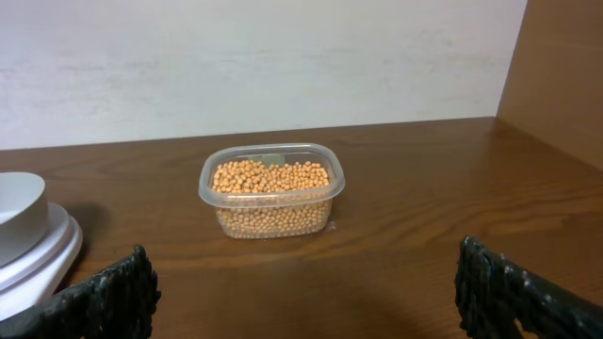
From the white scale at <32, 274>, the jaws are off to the right as seen in the photo.
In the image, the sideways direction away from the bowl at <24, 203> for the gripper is right.
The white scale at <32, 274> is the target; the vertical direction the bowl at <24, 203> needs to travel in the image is down.
